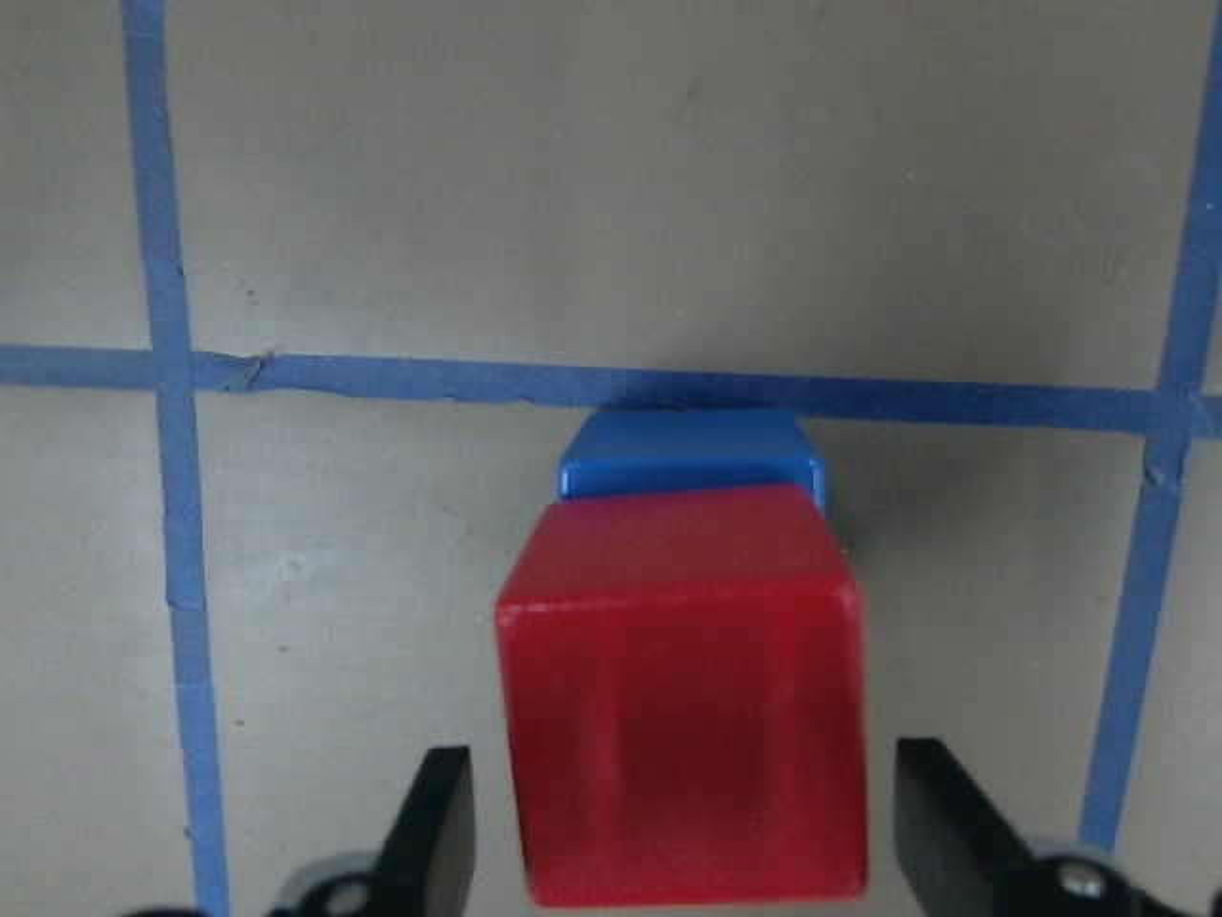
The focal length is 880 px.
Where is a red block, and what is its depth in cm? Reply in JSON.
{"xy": [680, 629], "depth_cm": 12.0}
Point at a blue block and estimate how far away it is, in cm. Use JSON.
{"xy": [625, 449], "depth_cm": 17.2}
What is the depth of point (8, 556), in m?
0.232
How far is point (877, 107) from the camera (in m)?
0.192
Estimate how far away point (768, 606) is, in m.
0.118
